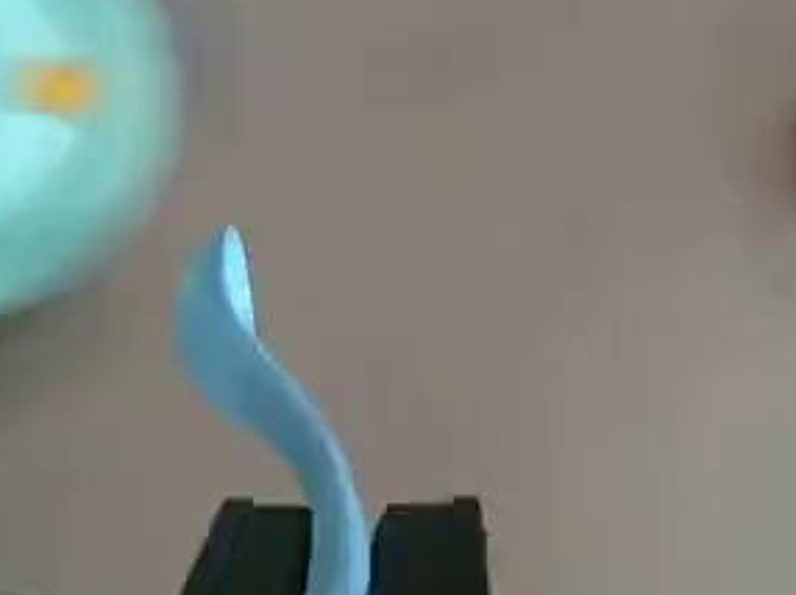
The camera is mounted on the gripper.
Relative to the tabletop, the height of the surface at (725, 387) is 0 millimetres.
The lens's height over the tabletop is 351 millimetres.
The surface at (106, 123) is 24 millimetres above the tabletop.
